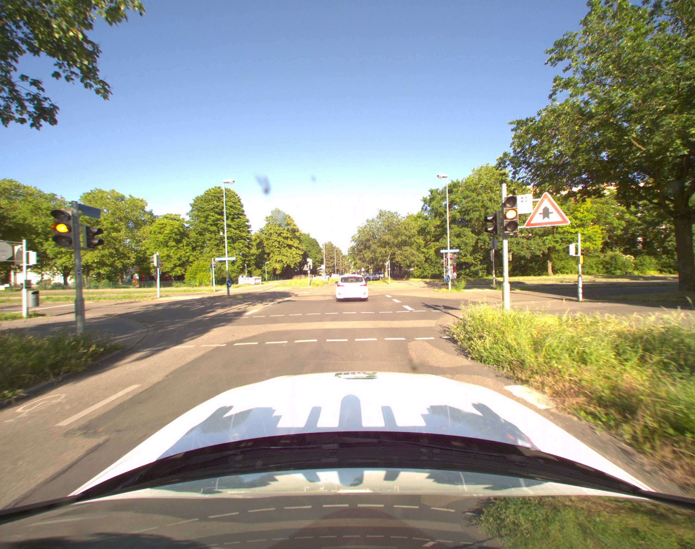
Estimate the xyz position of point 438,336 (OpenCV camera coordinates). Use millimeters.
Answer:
(2091, 1521, 6335)

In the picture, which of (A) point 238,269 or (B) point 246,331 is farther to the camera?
(A) point 238,269

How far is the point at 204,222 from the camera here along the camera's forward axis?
4490 centimetres

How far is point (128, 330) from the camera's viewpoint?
324 inches

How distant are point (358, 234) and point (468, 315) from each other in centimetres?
3731

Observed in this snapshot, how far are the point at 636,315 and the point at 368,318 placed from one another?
6.13 meters

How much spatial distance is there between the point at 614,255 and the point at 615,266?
1657 mm

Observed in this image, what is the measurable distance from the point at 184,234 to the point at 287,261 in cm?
2331

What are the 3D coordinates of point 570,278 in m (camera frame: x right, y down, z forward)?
(29.93, 0.78, 35.71)

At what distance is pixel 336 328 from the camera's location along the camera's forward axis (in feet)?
23.8

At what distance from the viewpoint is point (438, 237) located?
4755 centimetres

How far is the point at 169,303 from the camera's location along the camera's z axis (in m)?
15.9

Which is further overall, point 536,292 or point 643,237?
point 643,237

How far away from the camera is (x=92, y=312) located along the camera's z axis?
1312 centimetres

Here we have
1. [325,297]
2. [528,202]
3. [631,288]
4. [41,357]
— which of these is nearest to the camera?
[41,357]

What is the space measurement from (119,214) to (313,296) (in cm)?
5295

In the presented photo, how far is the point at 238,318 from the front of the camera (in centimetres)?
992

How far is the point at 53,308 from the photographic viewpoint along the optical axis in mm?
15355

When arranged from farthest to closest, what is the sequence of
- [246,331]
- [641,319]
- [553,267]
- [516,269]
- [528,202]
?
[516,269] → [553,267] → [246,331] → [528,202] → [641,319]

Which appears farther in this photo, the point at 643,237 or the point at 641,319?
the point at 643,237

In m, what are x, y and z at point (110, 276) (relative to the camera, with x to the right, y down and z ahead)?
(-32.86, 0.51, 35.32)

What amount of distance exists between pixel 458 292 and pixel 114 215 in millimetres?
63713

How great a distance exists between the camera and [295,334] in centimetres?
678
